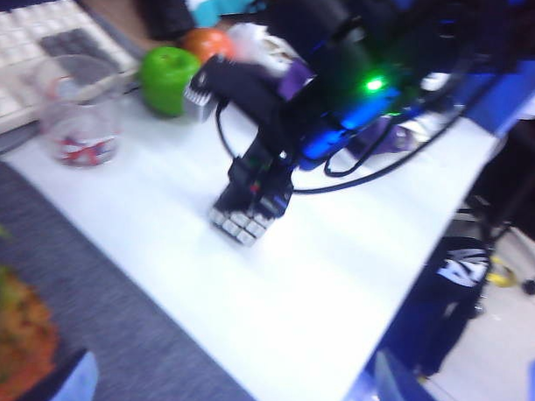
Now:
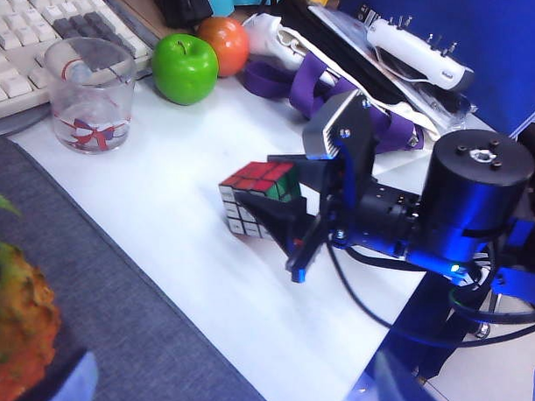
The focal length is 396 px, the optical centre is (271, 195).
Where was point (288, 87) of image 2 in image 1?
[275, 95]
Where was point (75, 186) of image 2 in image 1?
[67, 203]
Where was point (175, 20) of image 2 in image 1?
[161, 32]
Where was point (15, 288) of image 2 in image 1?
[9, 309]
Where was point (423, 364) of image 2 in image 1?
[424, 363]
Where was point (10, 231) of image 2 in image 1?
[4, 251]
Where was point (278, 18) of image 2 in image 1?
[264, 27]
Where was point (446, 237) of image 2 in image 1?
moved
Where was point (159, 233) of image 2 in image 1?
[152, 245]
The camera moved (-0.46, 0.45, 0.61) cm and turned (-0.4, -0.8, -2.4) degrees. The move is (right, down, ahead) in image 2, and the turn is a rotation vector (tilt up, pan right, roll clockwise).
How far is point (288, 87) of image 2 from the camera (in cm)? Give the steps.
In image 1: (275, 95)
Lens distortion: small
With the camera's turn undone = (275, 95) rotated by (0.4, 0.8, 2.4) degrees = (285, 92)
Parallax in y = 92 − 87 = 5 px, too small to triangulate
Estimated depth ≈ 55.9 cm
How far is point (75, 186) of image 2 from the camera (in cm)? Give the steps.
In image 1: (67, 203)
Lens distortion: small
With the camera's turn undone = (67, 203) rotated by (0.4, 0.8, 2.4) degrees = (74, 192)
Parallax in y = 192 − 186 = 6 px, too small to triangulate
Estimated depth ≈ 38.9 cm
